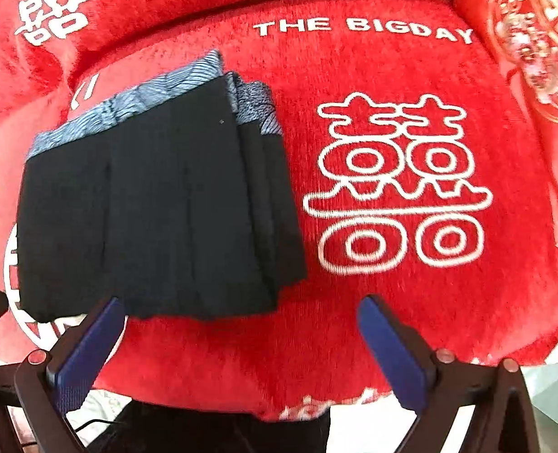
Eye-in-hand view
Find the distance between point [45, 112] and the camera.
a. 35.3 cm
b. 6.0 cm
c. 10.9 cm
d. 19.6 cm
a
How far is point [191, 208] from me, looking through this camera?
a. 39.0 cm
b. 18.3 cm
b
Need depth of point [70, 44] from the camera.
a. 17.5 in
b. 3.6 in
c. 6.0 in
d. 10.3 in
d
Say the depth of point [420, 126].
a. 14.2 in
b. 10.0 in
b
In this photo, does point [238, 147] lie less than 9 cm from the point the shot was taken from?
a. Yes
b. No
b
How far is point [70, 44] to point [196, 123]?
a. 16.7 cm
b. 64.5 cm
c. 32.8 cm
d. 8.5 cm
c
